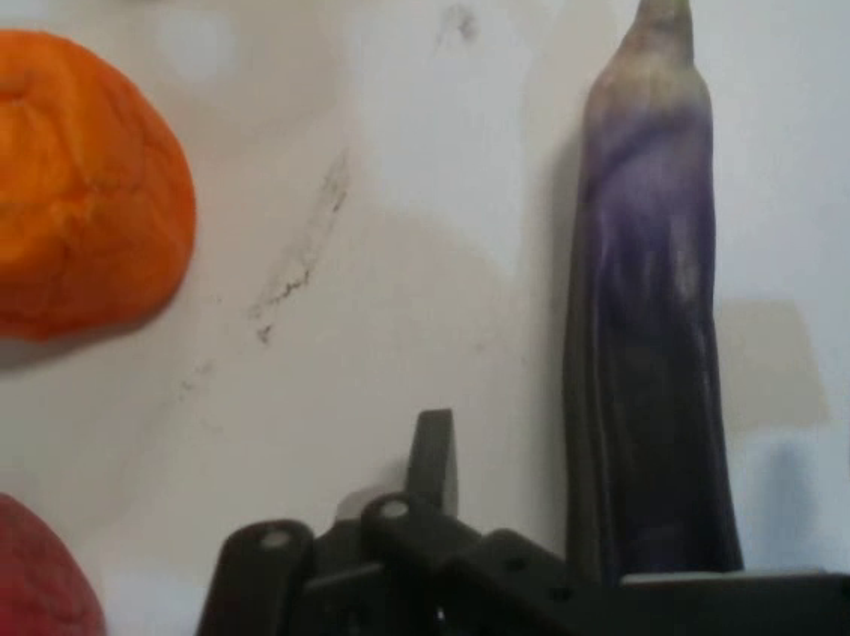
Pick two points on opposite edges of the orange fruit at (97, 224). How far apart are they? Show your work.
Actual size ≈ 5.9 cm
Edge pixels: (97, 56), (97, 325)
Apparent size = 325 − 56 = 269 px
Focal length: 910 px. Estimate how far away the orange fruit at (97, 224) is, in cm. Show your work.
Distance = focal length × actual size / apparent size = 910 × 5.9 / 269 = 20.0 cm
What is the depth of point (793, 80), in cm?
24.1
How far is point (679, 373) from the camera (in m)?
0.19
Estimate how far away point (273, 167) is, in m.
0.23
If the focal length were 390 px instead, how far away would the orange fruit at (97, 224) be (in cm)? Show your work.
Distance = focal length × actual size / apparent size = 390 × 5.9 / 269 = 8.6 cm
